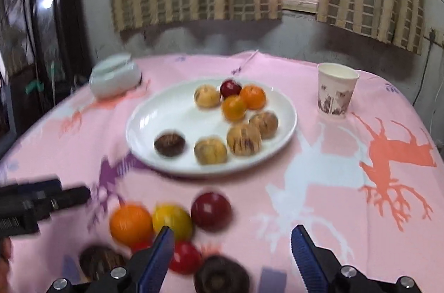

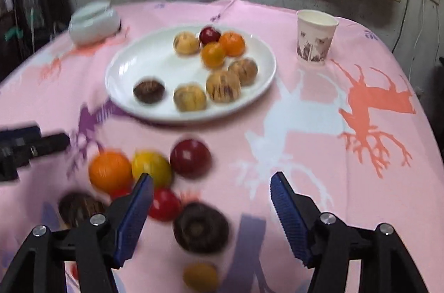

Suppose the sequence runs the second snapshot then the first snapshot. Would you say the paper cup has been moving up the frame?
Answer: No
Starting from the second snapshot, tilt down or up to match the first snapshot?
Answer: Up
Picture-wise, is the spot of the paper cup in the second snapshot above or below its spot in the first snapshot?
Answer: Above
